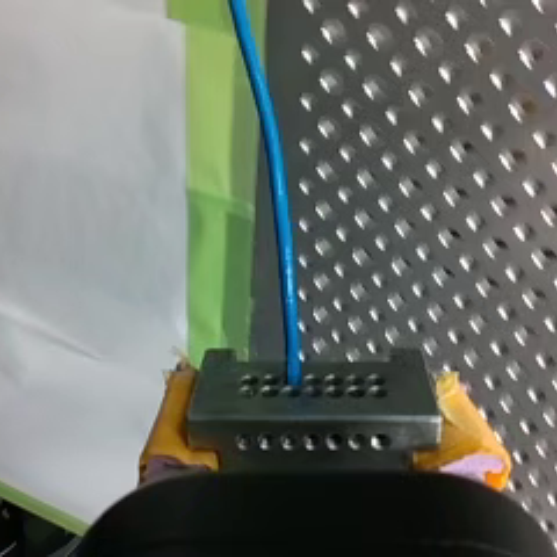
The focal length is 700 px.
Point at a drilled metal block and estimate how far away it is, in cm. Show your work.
Location: (342, 423)
Edge pixels: (189, 410), (437, 410)
Span in pixels = 437 − 189 = 248 px
Actual span ≈ 4.0 cm
Distance from the camera = focal length × actual span ÷ span in pixels = 700 × 4.0 ÷ 248 = 11.3 cm
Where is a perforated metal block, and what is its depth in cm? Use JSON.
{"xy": [537, 142], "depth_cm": 26.9}
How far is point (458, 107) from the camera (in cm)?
27.7
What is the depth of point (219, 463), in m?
0.116
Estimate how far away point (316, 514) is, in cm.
7.7
